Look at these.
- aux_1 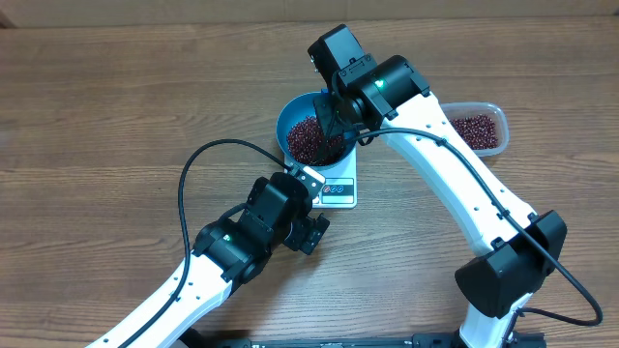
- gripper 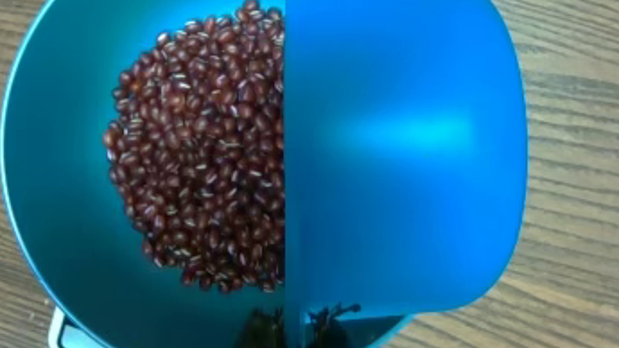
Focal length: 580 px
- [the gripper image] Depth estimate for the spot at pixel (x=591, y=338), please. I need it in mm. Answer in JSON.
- {"answer_mm": 307}
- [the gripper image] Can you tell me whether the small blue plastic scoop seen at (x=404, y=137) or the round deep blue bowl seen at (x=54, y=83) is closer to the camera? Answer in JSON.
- {"answer": "small blue plastic scoop"}
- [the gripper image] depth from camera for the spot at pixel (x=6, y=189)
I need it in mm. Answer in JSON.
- {"answer_mm": 199}
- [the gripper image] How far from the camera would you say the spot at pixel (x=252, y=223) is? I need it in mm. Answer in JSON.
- {"answer_mm": 245}
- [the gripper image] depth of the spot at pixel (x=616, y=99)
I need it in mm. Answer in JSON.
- {"answer_mm": 299}
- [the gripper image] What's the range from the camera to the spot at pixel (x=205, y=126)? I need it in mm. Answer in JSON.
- {"answer_mm": 243}
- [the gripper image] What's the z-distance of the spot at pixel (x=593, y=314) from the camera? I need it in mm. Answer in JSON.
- {"answer_mm": 306}
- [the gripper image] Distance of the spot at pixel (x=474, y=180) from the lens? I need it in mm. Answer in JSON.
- {"answer_mm": 95}
